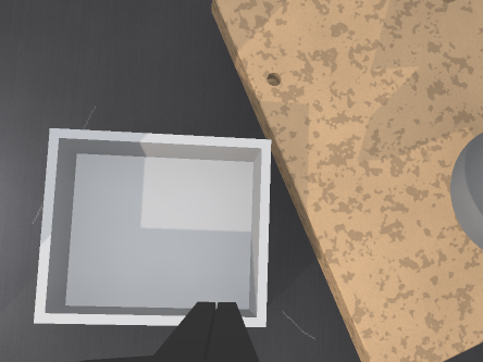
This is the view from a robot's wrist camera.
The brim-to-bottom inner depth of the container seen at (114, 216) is 26 millimeters.
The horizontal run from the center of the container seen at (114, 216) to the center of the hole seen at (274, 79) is 63 millimeters.
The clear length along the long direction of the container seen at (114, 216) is 61 millimeters.
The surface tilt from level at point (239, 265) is 0°.
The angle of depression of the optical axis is 81°.
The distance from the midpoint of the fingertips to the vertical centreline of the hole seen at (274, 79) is 77 millimeters.
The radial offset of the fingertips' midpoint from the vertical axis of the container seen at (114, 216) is 28 millimeters.
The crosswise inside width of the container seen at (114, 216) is 51 millimeters.
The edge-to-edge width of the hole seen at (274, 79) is 5 millimeters.
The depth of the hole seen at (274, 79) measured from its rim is 7 millimeters.
